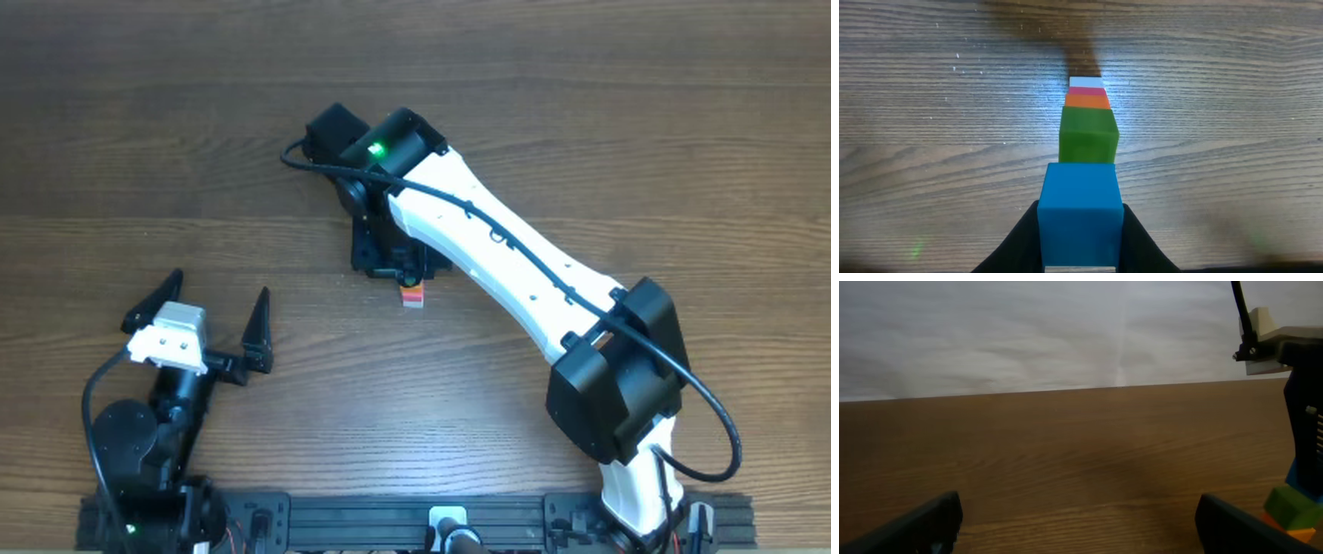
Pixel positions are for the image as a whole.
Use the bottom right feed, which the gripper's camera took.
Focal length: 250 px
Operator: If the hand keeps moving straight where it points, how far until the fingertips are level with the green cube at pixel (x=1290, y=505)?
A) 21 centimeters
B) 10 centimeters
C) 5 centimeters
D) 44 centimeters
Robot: B
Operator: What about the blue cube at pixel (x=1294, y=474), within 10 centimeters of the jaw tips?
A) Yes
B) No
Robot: B
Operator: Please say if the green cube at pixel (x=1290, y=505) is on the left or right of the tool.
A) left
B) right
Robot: B
